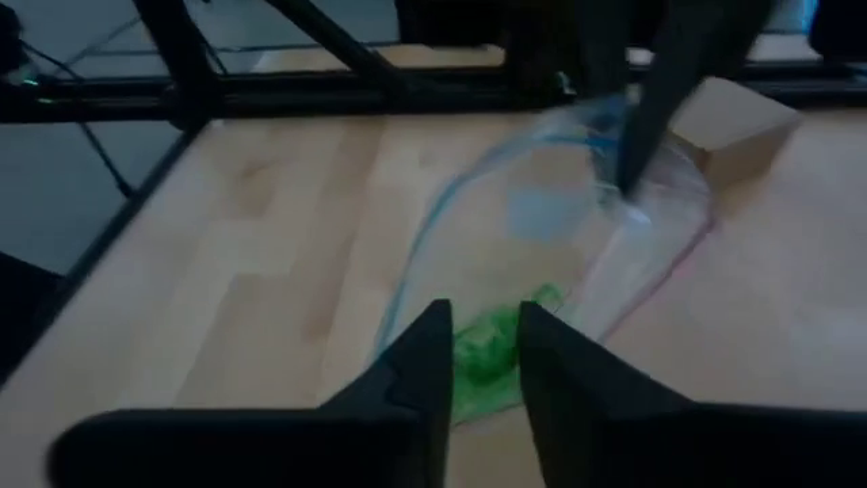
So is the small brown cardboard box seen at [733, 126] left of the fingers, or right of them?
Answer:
right
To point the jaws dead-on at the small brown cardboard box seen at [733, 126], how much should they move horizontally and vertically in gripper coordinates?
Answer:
22.0 cm right, 2.3 cm up
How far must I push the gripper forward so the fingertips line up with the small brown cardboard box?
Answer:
25.7 cm
